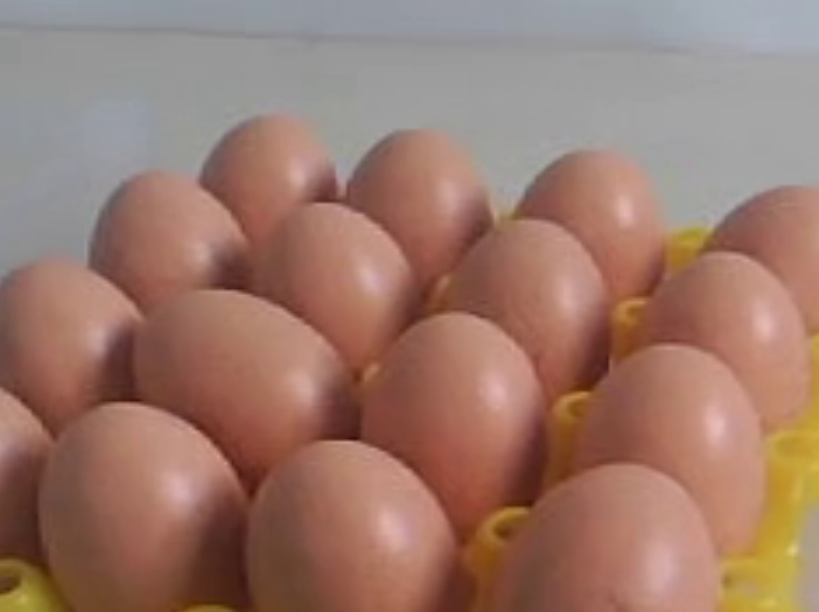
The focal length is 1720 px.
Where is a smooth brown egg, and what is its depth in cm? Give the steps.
Pixel: (145, 508)
Endpoints: (87, 413), (184, 607)
Size in pixels = √((184 - 87)² + (607 - 413)²) = 217 px
Physical size ≈ 4.5 cm
Depth = focal length × physical size / size in pixels = 1720 × 4.5 / 217 = 35.7 cm
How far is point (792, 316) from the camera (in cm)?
39.6
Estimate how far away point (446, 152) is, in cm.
46.6
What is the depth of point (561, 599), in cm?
31.4
